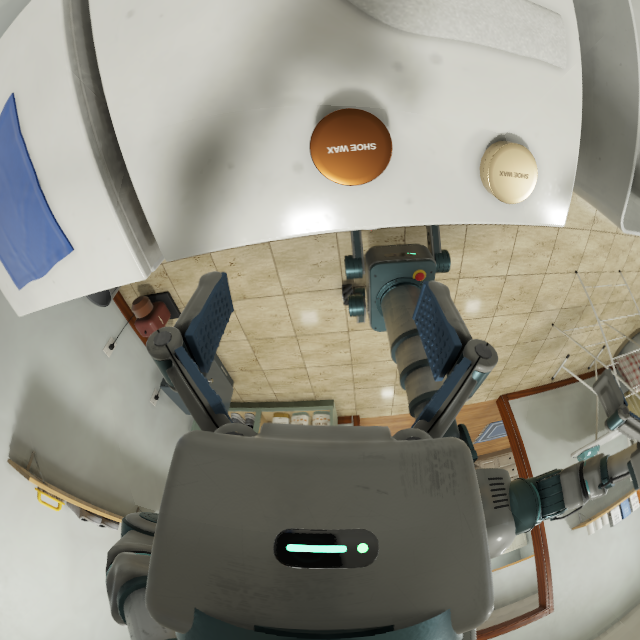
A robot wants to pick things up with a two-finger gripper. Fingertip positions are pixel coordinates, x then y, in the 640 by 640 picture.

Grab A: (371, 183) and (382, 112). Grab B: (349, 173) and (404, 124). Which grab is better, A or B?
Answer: A

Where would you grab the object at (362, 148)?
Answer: [[313, 168], [386, 122]]

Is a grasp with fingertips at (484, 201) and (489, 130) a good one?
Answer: No

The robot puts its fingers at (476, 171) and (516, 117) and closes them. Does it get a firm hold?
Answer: No

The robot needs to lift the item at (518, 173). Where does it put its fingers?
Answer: [[494, 202], [517, 138]]

